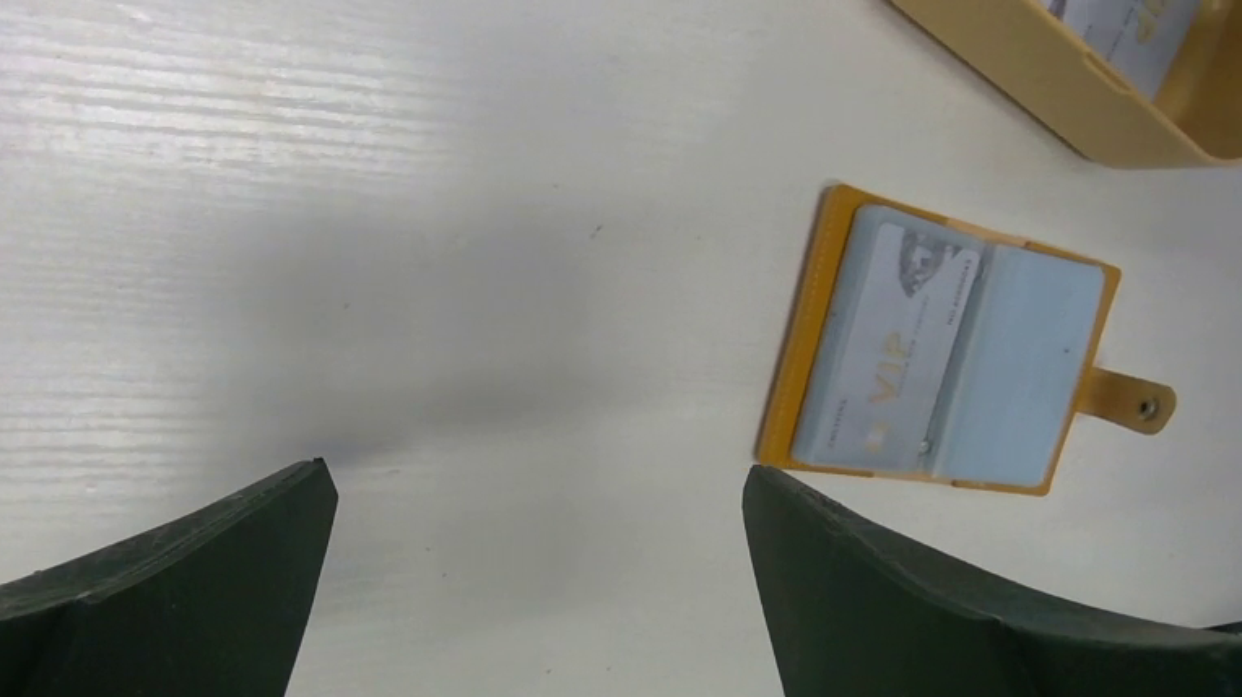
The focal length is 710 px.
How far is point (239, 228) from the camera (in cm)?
19.0
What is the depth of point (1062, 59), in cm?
22.3
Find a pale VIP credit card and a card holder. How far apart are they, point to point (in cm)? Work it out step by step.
Pale VIP credit card: at (909, 267), depth ≈ 25.3 cm
Card holder: at (938, 374), depth ≈ 27.2 cm
Offset in the image plane ≈ 4.3 cm
Depth offset = 27.2 − 25.3 = 1.9 cm
Distance = √(offset in the image plane² + depth offset²) = √(4.3² + 1.9²) = 4.7 cm
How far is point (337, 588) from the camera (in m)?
0.224
